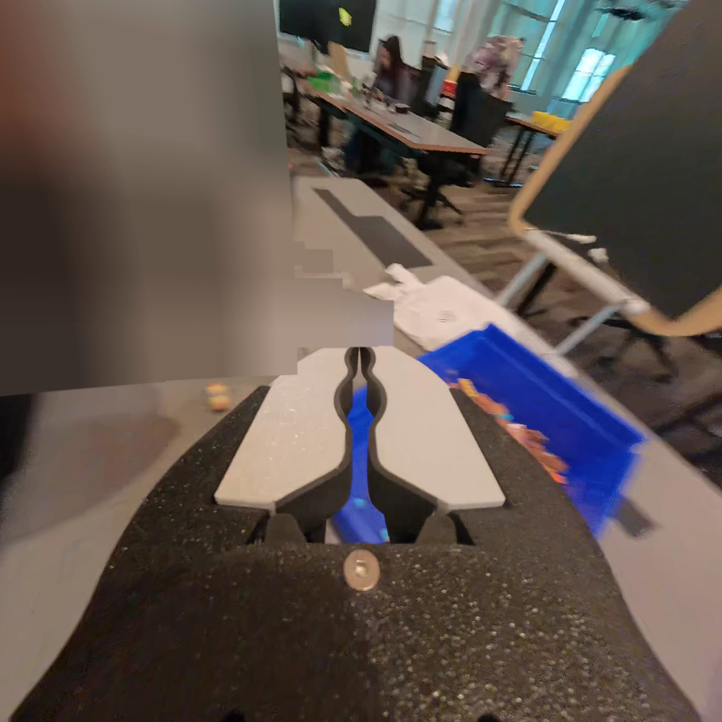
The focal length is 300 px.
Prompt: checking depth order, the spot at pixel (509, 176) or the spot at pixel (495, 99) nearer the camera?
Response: The spot at pixel (495, 99).

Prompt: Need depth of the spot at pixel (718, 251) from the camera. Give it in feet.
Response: 1.1 feet.

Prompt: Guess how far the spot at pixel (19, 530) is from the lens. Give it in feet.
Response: 0.8 feet.

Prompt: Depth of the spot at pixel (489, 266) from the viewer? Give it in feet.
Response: 8.5 feet.

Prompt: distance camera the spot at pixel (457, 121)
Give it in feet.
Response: 11.2 feet.

